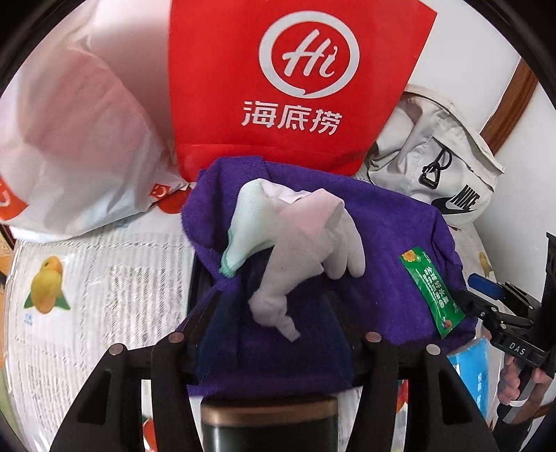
In terms of depth, which comes first from the camera: the point at (x=223, y=125) or the point at (x=454, y=259)?
a. the point at (x=454, y=259)
b. the point at (x=223, y=125)
-> b
Determine whether the point at (x=129, y=240) or the point at (x=296, y=370) is closer to the camera.
a. the point at (x=296, y=370)
b. the point at (x=129, y=240)
-> a
In this picture, how far from the camera is the point at (x=288, y=132)?
a. 31.6 centimeters
b. 19.1 centimeters
c. 11.6 centimeters
d. 7.0 centimeters
-> b
In three-dimensional space, how far apart are the point at (x=223, y=125) and the point at (x=454, y=259)?
a. 33.4 centimeters
b. 7.9 centimeters
c. 16.2 centimeters
d. 3.8 centimeters
-> a
How far is the point at (x=310, y=389) from me, looking through this camera?
a. 7.7 centimeters
b. 16.1 centimeters
c. 5.3 centimeters
d. 11.1 centimeters
-> d
Estimate the distance between the camera and the point at (x=222, y=80).
a. 2.8 centimeters
b. 13.3 centimeters
c. 6.1 centimeters
-> b
